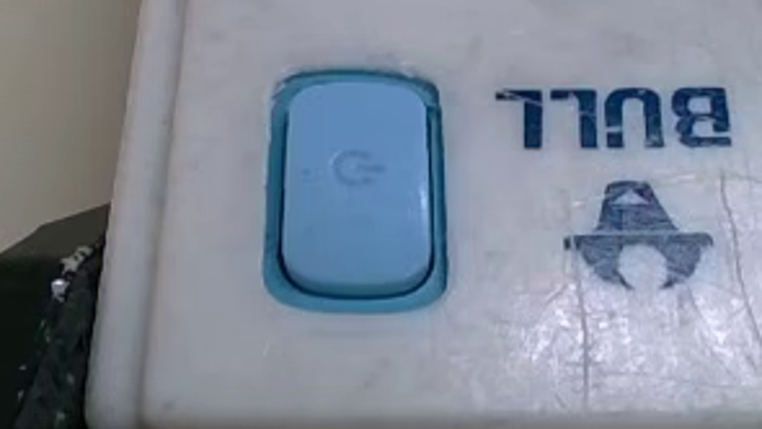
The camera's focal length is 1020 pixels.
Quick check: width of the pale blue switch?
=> ~0.4 inches.
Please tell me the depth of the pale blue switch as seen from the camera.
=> ~3.0 inches.
